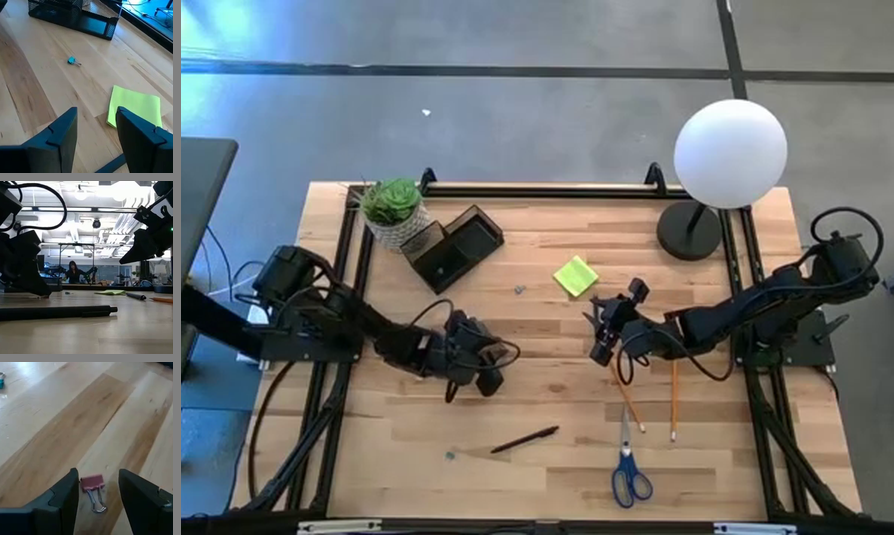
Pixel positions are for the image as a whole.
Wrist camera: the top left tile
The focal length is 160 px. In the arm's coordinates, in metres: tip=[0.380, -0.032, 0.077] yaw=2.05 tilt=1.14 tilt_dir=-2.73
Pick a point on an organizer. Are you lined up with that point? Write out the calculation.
Organizer: pixel (77, 14)
Spot straight below the gripper: (81, 159)
Error right in the picture ≈ -0.022 m
Error up in the picture ≈ 0.294 m
Picture right, in the arm's axes = (cos(yaw), sin(yaw)) = (cos(2.05), sin(2.05)) = (-0.461, 0.887)
Picture up, in the arm's axes = (-sin(yaw), cos(yaw)) = (-0.887, -0.461)
Move = error right * picture right + error up * picture up = -0.022 * (-0.461, 0.887) + 0.294 * (-0.887, -0.461) = (-0.251, -0.155) m
Goal = tip + move = (0.380, -0.032) + (-0.251, -0.155) = (0.129, -0.187) m
Distance to move = sqrt((-0.251)^2 + (-0.155)^2) = 0.295 m
Lined up (within 0.02 m)? 0.295 >= 0.02, so no
